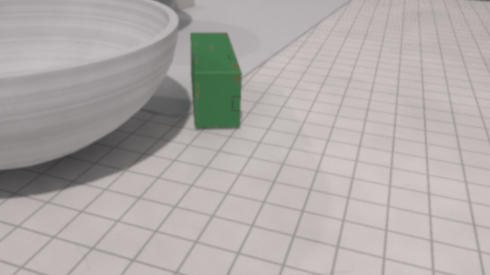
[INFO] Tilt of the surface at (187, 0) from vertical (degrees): 1
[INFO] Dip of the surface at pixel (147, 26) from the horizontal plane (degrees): 76
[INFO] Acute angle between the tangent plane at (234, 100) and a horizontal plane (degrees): 90
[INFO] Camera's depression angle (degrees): 28
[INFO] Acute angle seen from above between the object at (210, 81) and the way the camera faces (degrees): 9
